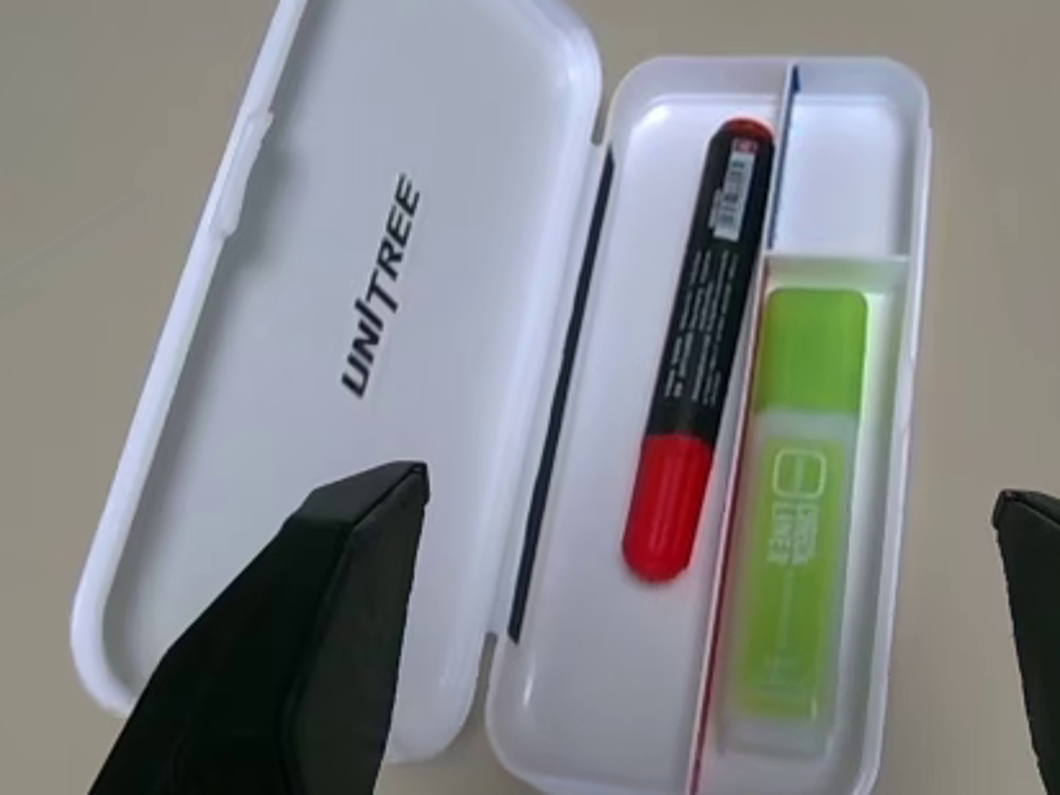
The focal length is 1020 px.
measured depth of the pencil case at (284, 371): 20.5 cm
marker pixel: (695, 343)
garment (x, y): Can't see any garment
